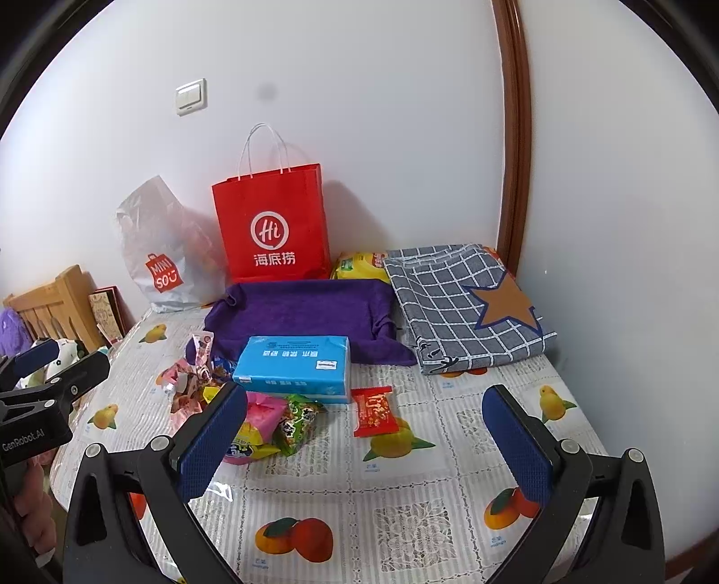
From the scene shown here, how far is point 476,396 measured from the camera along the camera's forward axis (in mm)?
360

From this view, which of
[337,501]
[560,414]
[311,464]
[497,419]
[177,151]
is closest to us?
[497,419]

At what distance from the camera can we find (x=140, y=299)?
716 millimetres

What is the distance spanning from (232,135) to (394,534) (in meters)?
0.787

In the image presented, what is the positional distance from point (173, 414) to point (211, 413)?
32.8 centimetres

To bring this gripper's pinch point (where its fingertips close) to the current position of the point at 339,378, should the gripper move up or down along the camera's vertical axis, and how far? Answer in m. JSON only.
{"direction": "down", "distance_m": 0.054}

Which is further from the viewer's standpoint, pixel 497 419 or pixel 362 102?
pixel 362 102

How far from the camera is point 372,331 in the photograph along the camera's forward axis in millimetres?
466

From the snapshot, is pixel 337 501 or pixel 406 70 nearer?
pixel 337 501

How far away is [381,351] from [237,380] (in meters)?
0.215

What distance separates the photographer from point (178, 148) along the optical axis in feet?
1.649

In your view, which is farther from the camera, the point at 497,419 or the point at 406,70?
the point at 406,70

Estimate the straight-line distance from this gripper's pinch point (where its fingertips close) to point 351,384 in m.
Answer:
0.278

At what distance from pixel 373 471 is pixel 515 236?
0.650m

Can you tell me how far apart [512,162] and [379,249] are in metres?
0.417

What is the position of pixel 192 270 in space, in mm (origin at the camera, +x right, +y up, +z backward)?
(-382, 78, -523)

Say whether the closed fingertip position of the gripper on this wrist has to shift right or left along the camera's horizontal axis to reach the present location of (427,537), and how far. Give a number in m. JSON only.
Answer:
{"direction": "right", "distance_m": 0.063}

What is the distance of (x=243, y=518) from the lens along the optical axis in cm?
21.6

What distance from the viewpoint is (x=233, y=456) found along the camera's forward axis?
0.854 feet

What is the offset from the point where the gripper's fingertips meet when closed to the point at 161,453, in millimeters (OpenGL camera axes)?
(-61, -7, 73)

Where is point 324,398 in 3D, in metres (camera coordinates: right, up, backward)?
(-0.055, -0.124, -0.353)

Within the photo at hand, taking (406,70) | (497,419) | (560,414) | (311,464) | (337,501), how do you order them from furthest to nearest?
(406,70) > (560,414) > (311,464) > (337,501) > (497,419)

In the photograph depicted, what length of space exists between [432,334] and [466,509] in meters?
0.262

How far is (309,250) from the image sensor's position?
1.834 ft

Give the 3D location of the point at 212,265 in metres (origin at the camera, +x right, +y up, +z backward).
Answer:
(-0.352, 0.093, -0.567)

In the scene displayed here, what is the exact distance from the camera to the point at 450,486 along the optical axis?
251mm

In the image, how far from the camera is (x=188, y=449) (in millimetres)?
62
